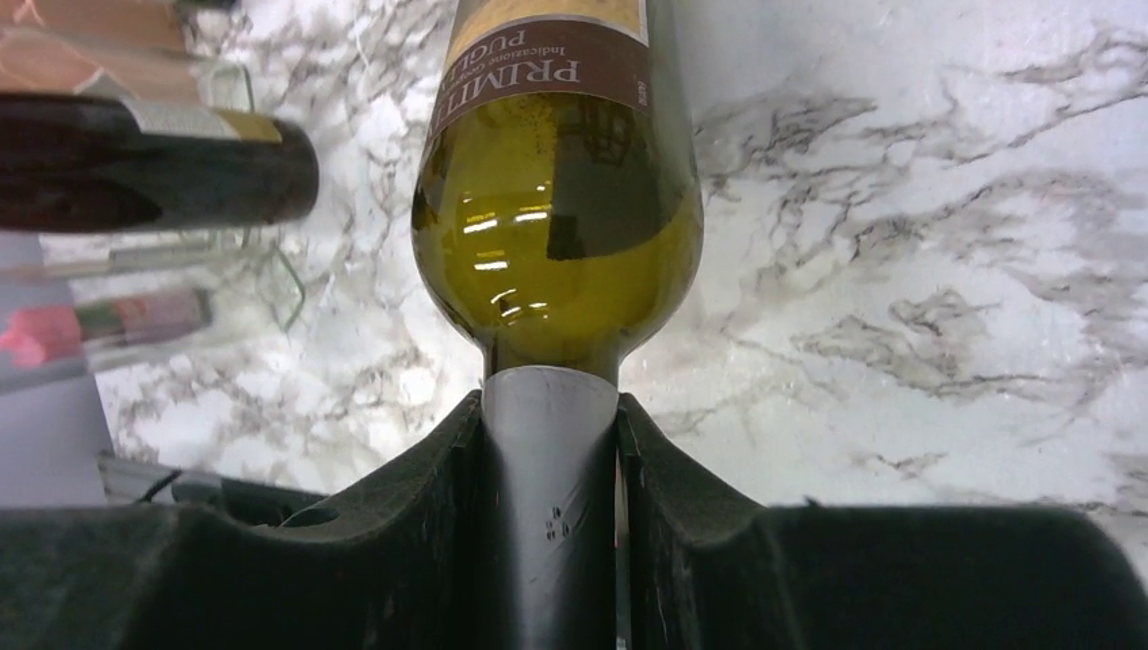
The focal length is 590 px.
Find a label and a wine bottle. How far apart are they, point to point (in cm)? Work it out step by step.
Label: at (571, 48), depth ≈ 13.4 cm
Wine bottle: at (113, 163), depth ≈ 29.6 cm
Gap across the image ≈ 23.7 cm
Depth gap = 29.6 − 13.4 = 16.2 cm
Distance = √(gap across the image² + depth gap²) = √(23.7² + 16.2²) = 28.7 cm
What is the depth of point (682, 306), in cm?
28.1
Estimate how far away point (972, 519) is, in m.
0.034
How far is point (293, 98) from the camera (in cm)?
39.6
